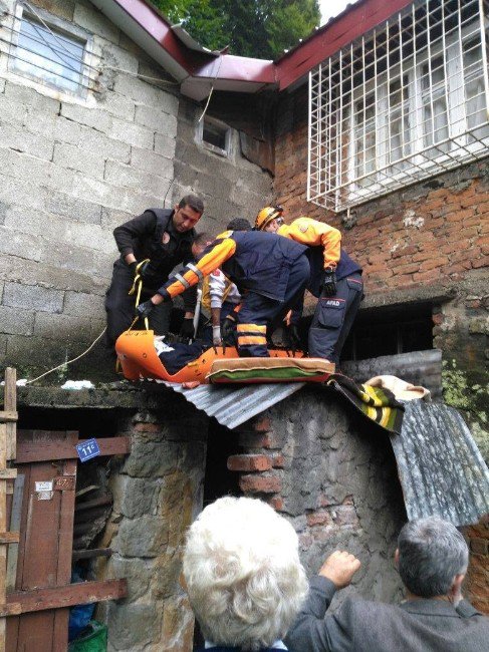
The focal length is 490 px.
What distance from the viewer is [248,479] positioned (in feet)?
9.78

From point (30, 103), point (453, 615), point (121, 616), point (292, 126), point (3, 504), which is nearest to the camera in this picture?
point (453, 615)

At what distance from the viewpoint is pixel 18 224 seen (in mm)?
4582

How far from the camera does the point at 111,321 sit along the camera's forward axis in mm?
4574

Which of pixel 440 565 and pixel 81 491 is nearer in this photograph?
pixel 440 565

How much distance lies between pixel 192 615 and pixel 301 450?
1.99 m

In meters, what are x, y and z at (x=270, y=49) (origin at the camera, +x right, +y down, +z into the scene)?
(0.57, -6.03, 10.79)

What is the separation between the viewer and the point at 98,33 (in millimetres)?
5363

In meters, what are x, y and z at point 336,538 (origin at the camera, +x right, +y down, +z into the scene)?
(0.60, 1.37, 3.20)

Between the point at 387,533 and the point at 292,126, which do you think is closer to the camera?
the point at 387,533

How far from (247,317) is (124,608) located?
2.41 meters

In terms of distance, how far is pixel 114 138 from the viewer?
17.3ft

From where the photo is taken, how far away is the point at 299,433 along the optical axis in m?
3.18

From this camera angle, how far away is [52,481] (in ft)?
12.0

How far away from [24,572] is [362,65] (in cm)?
558

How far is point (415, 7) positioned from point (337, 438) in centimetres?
430

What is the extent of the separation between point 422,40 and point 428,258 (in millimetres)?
2365

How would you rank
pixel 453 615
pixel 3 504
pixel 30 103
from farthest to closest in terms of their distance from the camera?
pixel 30 103 → pixel 3 504 → pixel 453 615

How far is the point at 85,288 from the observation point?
4914 millimetres

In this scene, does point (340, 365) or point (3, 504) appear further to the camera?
point (340, 365)

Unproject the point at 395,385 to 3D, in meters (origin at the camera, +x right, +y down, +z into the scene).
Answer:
(1.19, 0.47, 3.93)

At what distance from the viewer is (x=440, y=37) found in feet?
16.0

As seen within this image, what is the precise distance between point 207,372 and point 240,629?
7.24 ft
